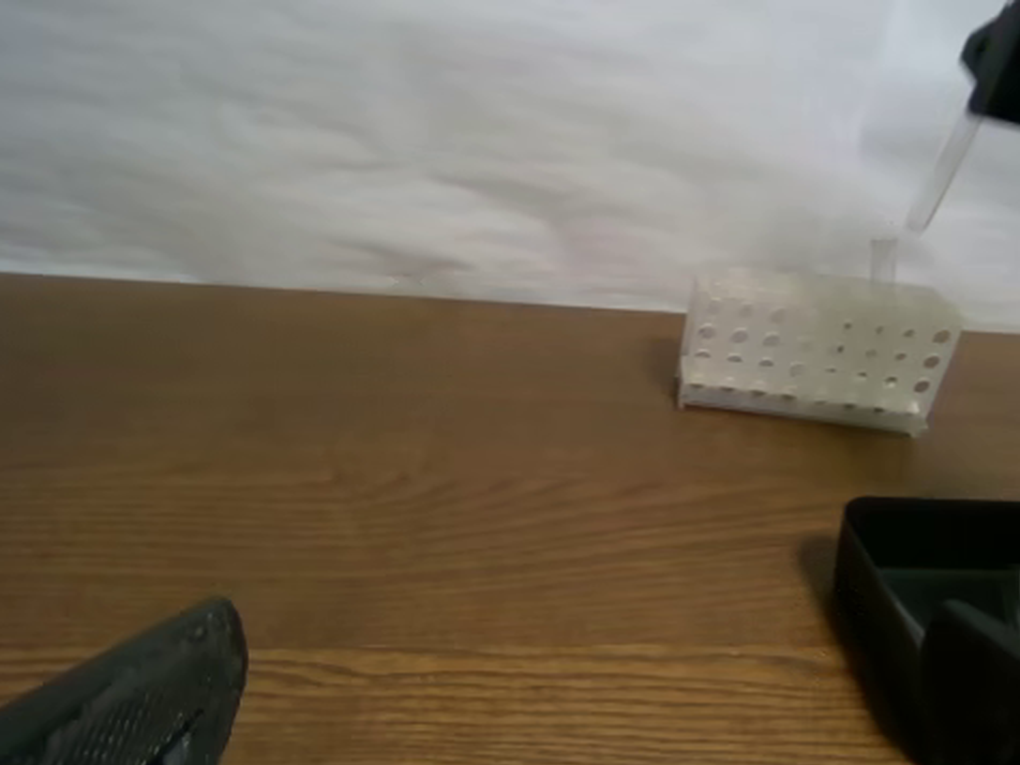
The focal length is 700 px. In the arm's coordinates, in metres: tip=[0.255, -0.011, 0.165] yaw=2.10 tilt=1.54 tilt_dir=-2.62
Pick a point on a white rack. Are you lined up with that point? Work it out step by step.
White rack: pixel (815, 350)
Spot straight below the gripper: below the image
Gap right in the image: about 0.154 m
Gap up in the image: about 0.380 m
Image right, in the arm's axes = (cos(yaw), sin(yaw)) = (cos(2.10), sin(2.10)) = (-0.505, 0.863)
Image up, in the arm's axes = (-sin(yaw), cos(yaw)) = (-0.863, -0.505)
Move = gap right * image right + gap up * image up = 0.154 * (-0.505, 0.863) + 0.380 * (-0.863, -0.505) = (-0.406, -0.059) m
Goal = tip + move = (0.255, -0.011) + (-0.406, -0.059) = (-0.151, -0.070) m
Distance to move = sqrt((-0.406)^2 + (-0.059)^2) = 0.410 m
Lined up (within 0.02 m)? 0.410 >= 0.02, so no
